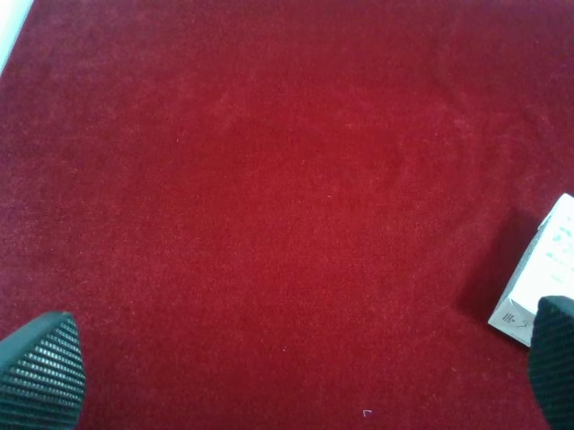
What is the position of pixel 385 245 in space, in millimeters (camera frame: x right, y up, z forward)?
(74, -23, 424)

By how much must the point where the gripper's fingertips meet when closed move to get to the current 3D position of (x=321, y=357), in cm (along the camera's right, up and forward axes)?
(1.8, -6.9, 25.3)

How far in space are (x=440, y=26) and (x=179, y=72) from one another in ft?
0.90

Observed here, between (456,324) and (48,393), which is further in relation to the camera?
(456,324)

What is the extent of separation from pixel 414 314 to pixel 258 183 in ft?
0.54

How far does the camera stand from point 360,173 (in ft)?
1.52

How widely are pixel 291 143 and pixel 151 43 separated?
18.7cm

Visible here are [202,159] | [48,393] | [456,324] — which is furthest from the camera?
[202,159]

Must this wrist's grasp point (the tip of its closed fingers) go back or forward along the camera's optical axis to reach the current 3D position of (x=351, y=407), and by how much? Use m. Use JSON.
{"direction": "forward", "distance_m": 0.235}

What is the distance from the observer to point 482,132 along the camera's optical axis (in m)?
0.49

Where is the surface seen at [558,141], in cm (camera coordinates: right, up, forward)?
(23.8, 6.6, 49.1)

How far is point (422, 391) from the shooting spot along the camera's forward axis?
0.36 m

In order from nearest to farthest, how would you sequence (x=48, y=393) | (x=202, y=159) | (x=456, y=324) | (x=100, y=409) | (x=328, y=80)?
(x=48, y=393) < (x=100, y=409) < (x=456, y=324) < (x=202, y=159) < (x=328, y=80)

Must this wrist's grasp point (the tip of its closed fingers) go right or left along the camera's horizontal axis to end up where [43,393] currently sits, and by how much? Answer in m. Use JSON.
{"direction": "left", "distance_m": 0.050}

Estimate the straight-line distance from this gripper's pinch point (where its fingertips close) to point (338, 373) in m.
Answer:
0.26

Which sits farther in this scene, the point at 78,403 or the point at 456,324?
the point at 456,324

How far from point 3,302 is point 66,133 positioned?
0.16 metres

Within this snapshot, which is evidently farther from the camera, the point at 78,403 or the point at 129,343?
the point at 129,343

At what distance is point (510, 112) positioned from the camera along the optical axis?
50.9 centimetres

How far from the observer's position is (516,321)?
1.209 ft

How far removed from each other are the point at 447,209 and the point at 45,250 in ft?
1.03

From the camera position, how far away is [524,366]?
1.228 ft

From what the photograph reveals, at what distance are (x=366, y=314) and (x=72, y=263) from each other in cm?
21.9

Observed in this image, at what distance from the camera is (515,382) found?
1.208 feet

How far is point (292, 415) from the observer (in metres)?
0.35

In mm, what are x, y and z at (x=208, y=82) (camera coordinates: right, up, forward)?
(-77, 126, 518)

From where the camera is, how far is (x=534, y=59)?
55.0cm
